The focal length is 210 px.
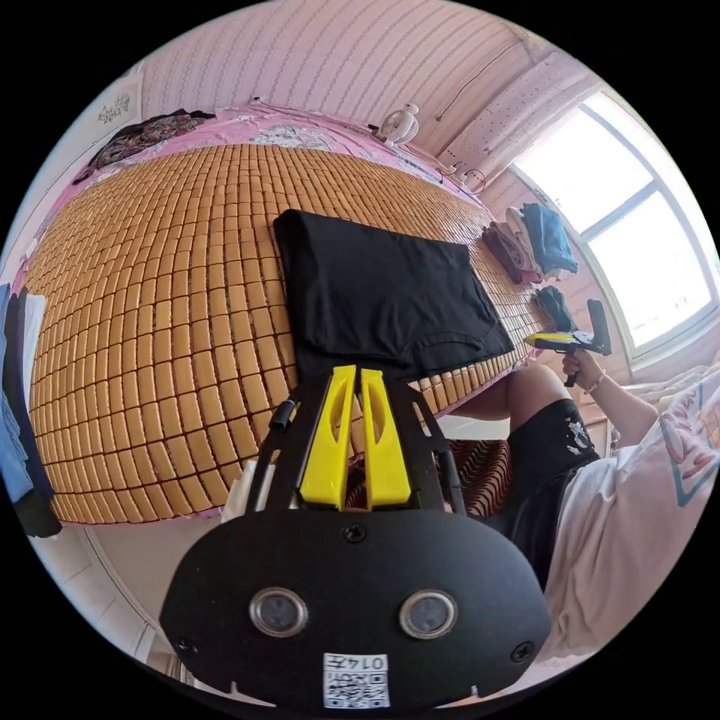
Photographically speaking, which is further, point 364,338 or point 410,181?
point 410,181

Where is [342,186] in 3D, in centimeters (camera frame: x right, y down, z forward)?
(-5.0, -43.4, 39.9)

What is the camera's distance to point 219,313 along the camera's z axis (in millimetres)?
204

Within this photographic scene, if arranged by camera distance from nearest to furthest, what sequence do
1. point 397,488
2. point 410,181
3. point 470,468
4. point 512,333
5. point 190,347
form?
point 397,488 < point 190,347 < point 470,468 < point 512,333 < point 410,181

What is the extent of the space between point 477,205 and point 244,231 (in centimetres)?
127.2

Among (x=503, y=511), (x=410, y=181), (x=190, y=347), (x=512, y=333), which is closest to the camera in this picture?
(x=190, y=347)

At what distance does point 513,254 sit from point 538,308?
0.260 m

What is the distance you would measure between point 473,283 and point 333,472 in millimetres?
522

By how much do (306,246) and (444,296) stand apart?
0.262m

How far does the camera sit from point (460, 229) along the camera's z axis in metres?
0.586

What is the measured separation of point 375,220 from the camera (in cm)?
39.4

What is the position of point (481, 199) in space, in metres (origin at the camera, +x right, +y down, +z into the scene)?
(1.008, -1.412, 1.286)

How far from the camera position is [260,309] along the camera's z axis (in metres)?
0.226

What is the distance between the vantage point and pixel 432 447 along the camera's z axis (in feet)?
0.247

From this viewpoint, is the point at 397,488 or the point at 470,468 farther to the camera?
the point at 470,468

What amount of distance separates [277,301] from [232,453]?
0.177 m

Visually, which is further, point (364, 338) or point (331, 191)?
point (331, 191)

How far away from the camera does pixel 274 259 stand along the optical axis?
0.253m

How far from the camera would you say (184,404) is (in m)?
0.163

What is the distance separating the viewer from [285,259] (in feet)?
0.827

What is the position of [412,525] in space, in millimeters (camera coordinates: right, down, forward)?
(13, 43, 47)

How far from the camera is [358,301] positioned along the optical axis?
0.283 meters

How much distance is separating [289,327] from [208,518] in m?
0.235
